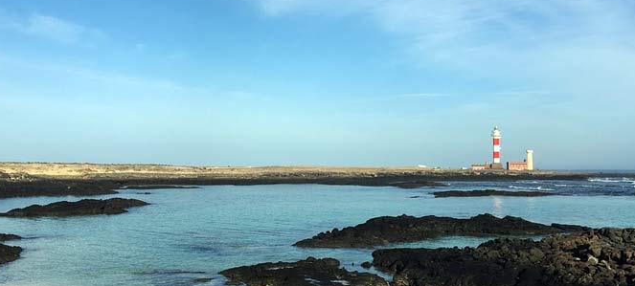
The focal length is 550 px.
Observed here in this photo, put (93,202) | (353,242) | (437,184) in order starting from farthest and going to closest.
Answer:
(437,184) > (93,202) > (353,242)

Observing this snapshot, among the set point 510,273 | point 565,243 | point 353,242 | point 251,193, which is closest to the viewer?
point 510,273

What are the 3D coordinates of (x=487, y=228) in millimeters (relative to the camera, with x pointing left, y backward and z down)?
(-6998, -22984, 3525)

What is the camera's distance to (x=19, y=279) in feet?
42.0

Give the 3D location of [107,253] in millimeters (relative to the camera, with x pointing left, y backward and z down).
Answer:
(6466, -16689, 3424)

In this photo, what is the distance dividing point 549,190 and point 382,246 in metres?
40.3

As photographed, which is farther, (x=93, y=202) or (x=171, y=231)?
(x=93, y=202)

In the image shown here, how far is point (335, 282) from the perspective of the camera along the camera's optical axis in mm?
12321

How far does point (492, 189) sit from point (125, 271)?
1746 inches

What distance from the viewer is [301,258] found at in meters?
16.1

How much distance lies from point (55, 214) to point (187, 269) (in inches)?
658

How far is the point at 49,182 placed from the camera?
52.7 m

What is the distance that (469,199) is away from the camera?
42565 mm

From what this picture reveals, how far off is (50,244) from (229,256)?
6835 millimetres

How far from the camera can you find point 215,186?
60.4m

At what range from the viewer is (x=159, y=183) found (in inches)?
2444

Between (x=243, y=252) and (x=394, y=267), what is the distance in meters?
5.21

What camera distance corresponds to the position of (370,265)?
15.1 meters

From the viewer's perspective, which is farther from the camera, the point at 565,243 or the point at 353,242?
the point at 353,242

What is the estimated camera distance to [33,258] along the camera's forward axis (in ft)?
51.3

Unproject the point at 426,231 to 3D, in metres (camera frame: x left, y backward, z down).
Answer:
(-4.43, -22.50, 3.58)

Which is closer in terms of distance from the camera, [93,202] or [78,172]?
[93,202]

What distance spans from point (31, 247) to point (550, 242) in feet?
53.1
